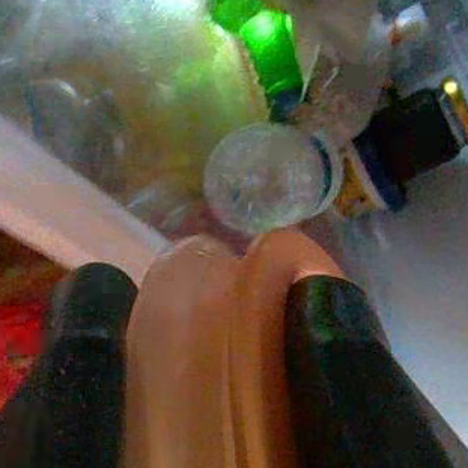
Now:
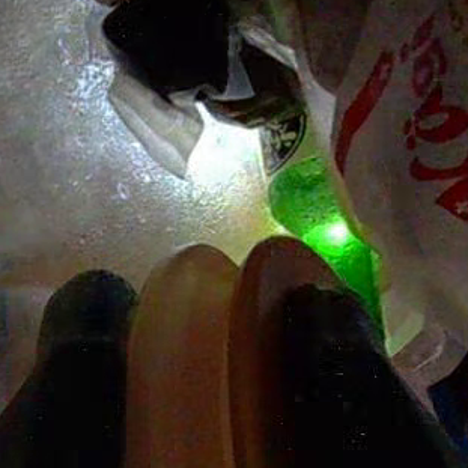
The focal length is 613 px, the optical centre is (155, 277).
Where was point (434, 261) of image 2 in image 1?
[322, 5]
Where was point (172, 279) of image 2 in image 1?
on the gripper
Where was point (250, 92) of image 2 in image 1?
out of view
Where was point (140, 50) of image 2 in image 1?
out of view
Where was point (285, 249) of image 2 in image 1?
on the gripper
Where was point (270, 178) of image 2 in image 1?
out of view
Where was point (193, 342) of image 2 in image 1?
on the gripper
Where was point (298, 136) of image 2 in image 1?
out of view
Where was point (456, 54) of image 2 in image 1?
out of view
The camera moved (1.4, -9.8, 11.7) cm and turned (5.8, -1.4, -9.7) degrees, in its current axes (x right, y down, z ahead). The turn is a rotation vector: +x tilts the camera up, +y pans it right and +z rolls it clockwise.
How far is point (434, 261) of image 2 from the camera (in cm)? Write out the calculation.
In image 1: (322, 5)
Lens distortion: small
With the camera's turn undone = (322, 5) rotated by (-5.8, 1.4, 9.7) degrees = (369, 106)
Shift in y = 106 - 261 = -155 px
Pixels from centre = 106 - 277 = -171 px
Depth = (focal length × move down - pixels from centre × move ahead) / shift = (613 × (-9.8) - (-171) × 11.7) / (-155) = (-6007.4 - (-2000.7)) / (-155) = -4006.7 / (-155) = 25.8 cm
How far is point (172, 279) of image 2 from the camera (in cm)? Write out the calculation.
In image 1: it moves with the camera, so can't triangulate
Estimated depth ≈ 9.1 cm
